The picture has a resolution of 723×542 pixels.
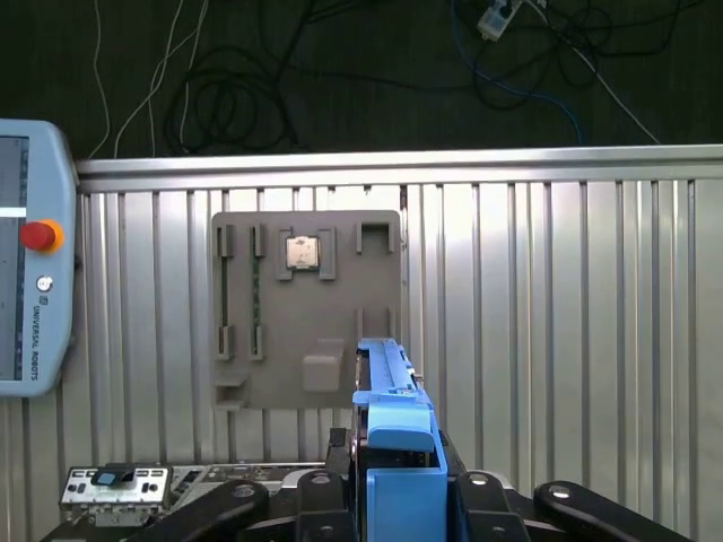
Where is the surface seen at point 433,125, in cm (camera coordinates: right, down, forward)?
(21.2, -44.7, 131.9)

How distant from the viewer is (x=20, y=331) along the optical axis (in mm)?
474

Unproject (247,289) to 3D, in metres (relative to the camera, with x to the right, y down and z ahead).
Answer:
(-0.124, 0.014, 0.490)

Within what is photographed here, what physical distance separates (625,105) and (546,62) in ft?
0.882

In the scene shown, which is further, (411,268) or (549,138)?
(549,138)

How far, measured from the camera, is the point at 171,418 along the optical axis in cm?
50.7

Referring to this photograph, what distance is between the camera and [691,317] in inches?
19.44

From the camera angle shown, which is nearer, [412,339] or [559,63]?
[412,339]

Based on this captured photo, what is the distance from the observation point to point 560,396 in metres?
0.497

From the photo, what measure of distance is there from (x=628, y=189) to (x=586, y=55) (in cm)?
105.8

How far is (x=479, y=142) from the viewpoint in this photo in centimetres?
132.0

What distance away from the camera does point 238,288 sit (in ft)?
1.617

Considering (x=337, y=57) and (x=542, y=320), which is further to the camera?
(x=337, y=57)

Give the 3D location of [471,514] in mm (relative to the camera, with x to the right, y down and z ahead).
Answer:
(24, 51, 95)

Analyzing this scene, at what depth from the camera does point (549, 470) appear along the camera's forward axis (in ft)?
1.634

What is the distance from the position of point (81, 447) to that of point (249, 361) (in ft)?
0.736

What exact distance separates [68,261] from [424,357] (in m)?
0.398

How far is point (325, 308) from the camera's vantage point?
19.37 inches

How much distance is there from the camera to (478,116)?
131.8cm

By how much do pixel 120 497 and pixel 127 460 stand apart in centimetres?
15.6

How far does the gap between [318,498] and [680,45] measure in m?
1.709
